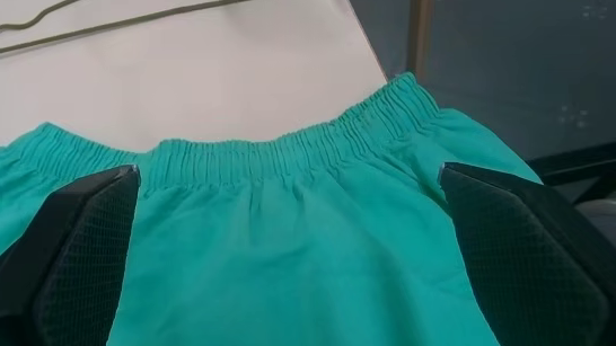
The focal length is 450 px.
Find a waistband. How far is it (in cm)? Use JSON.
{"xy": [396, 112], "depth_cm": 21.1}
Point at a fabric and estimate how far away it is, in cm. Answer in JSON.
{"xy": [296, 277], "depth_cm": 16.4}
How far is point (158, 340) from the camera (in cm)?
15.8
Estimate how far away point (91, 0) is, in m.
0.414
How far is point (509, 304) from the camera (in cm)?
7.7
